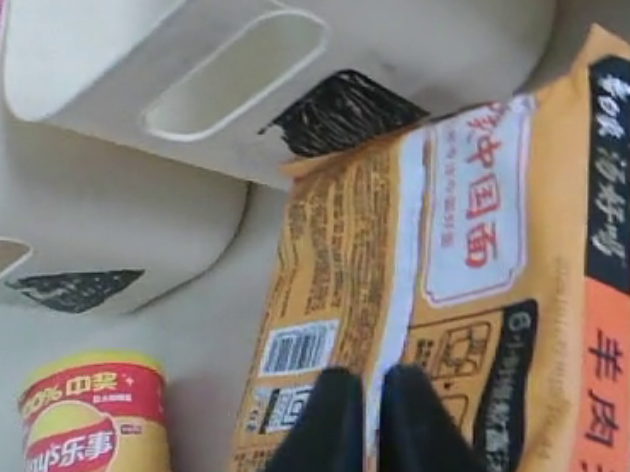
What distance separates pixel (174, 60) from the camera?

Looks like 26.2 centimeters.

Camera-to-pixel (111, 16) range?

About 37.2 centimeters.

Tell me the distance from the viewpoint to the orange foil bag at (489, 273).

The orange foil bag at (489, 273) sits about 21.4 centimeters away.

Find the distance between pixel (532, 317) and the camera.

The depth is 19.6 centimeters.

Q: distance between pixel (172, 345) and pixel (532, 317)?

I'd say 30.1 centimeters.

